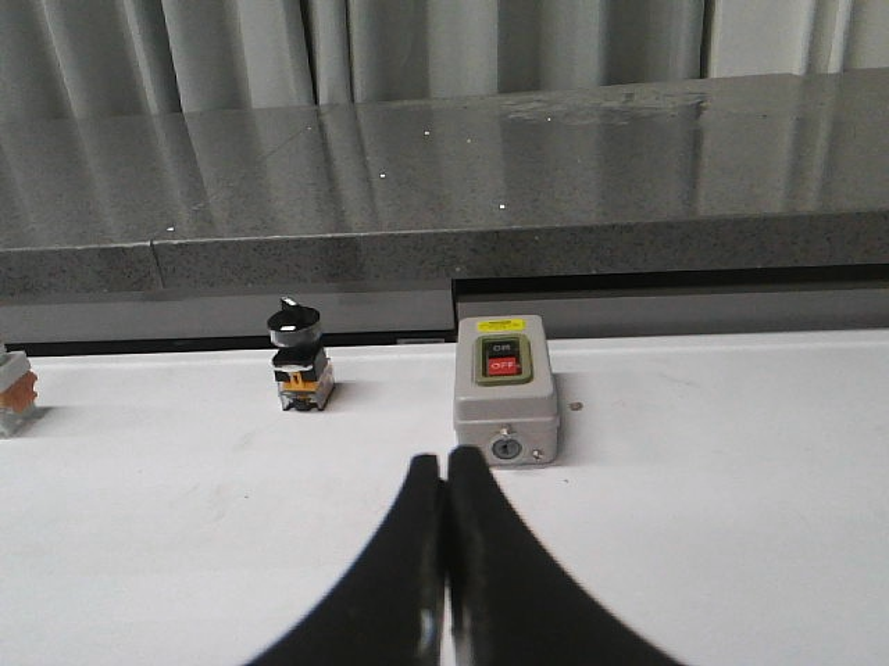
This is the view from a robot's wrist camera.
What would a ruler say the black-knobbed selector switch is, lengthwise? Say it as you would aloud.
Answer:
Eight centimetres.
Can the hand, opened 1 centimetre, get around the black-knobbed selector switch? Yes or no?
Answer:
No.
